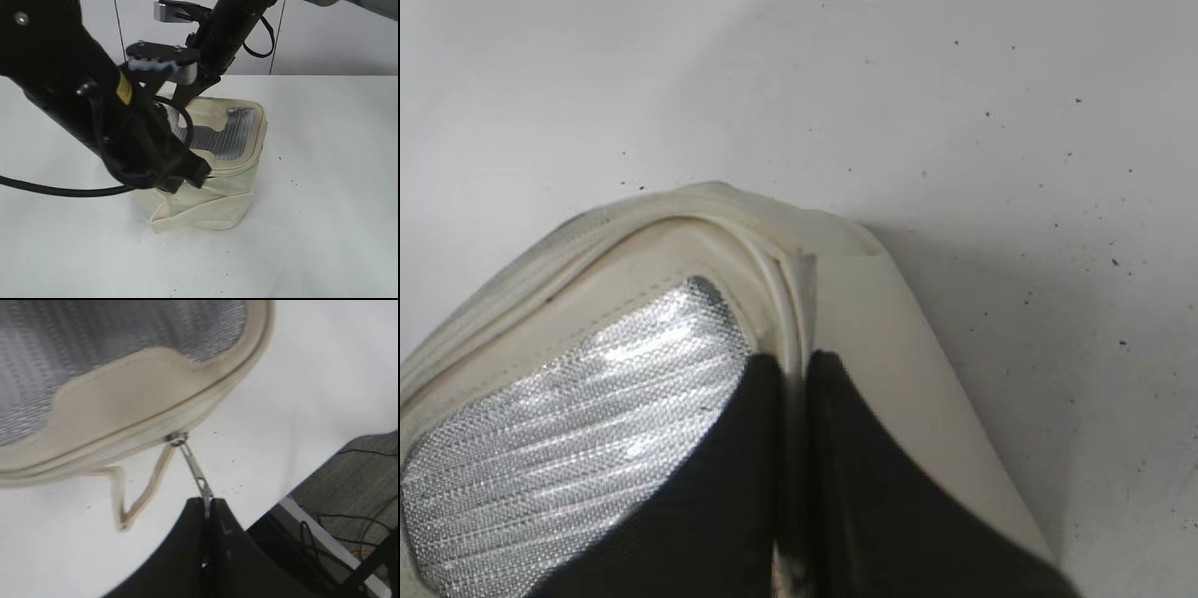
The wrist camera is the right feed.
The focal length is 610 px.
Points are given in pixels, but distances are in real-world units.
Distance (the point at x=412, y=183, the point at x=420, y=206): 14 millimetres
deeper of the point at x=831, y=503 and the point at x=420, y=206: the point at x=420, y=206
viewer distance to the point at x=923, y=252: 239 millimetres
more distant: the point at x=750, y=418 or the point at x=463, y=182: the point at x=463, y=182
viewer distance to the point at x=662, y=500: 73 millimetres
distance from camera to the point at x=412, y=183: 339 millimetres
